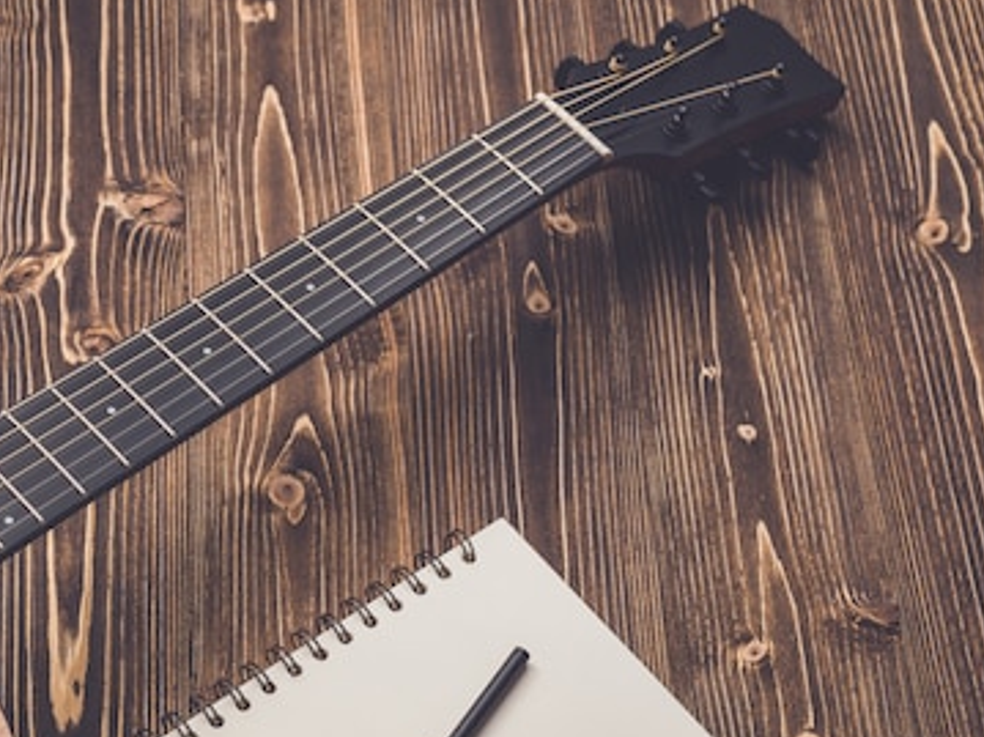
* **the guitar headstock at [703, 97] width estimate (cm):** 8.0
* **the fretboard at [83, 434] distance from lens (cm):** 112.5
